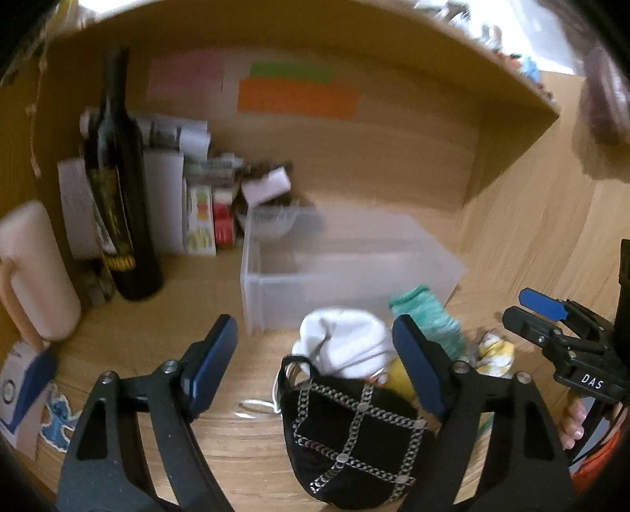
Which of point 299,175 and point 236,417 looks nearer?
point 236,417

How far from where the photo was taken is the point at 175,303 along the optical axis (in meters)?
0.250

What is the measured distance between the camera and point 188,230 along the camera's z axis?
1.058 ft

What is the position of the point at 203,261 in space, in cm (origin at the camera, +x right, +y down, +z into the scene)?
(-16.2, 1.1, 32.9)

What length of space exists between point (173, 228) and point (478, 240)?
59.7cm

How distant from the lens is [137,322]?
21.2 centimetres

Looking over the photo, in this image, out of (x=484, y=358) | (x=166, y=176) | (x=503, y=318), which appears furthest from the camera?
(x=166, y=176)

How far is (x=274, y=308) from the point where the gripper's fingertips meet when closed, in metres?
0.097

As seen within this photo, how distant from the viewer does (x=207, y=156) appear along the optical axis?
0.888 ft

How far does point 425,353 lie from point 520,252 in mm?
449

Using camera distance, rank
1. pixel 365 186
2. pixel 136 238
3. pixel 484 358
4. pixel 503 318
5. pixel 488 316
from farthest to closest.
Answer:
pixel 365 186 > pixel 488 316 > pixel 136 238 > pixel 484 358 > pixel 503 318

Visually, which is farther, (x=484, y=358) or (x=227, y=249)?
(x=227, y=249)

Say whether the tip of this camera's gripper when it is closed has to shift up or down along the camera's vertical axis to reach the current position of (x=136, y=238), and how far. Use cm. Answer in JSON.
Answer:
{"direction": "up", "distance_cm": 5.2}

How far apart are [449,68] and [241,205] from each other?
40.7cm

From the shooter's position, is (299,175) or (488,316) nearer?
(488,316)

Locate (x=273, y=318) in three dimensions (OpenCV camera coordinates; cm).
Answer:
(-3.9, 6.2, 22.8)

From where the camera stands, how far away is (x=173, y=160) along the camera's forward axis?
0.247 metres

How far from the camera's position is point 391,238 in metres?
0.391

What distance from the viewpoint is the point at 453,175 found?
0.468m

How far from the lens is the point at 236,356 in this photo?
0.207 meters

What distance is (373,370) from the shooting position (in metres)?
0.172

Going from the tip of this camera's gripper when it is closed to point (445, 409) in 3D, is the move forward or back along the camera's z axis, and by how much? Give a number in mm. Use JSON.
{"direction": "back", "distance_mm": 75}

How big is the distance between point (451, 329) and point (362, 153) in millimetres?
342

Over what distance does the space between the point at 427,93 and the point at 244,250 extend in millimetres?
451

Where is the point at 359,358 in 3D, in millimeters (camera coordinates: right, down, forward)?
(34, 78, 169)

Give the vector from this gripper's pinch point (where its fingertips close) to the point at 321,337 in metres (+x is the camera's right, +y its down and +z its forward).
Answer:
(0.006, 0.034, 0.061)

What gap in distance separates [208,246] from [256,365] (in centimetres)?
21.0
